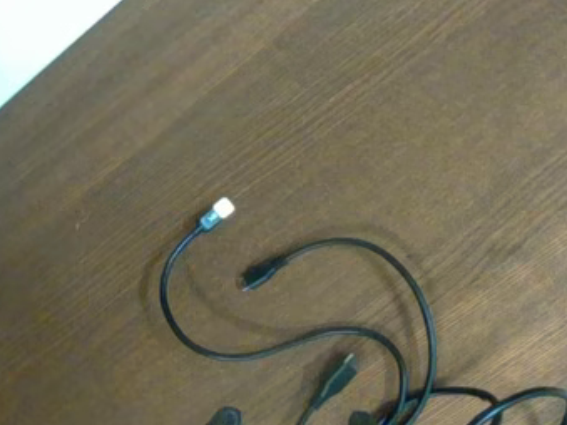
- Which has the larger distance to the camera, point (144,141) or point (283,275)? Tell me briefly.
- Point (144,141) is further.
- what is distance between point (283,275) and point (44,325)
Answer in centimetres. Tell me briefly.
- Estimated: 24.2 centimetres.
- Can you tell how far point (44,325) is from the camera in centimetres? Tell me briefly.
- Roughly 51.5 centimetres from the viewpoint.
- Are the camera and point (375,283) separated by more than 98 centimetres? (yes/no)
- no
